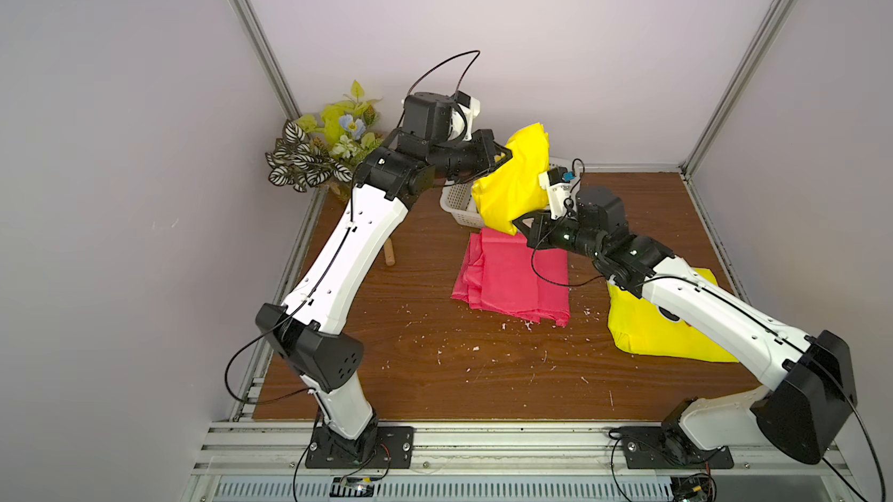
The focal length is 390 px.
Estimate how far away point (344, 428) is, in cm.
60.8
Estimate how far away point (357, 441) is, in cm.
63.7
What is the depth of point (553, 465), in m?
0.740
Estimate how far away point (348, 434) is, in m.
0.620
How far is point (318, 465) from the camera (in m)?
0.734
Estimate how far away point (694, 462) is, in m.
0.684
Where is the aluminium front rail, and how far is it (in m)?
(445, 464), 0.736 m
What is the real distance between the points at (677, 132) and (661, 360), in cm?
65.7
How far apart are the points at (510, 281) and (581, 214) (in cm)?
39.6
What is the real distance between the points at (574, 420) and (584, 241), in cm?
41.5
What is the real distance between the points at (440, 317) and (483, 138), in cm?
50.4
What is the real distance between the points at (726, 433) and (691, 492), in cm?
25.4
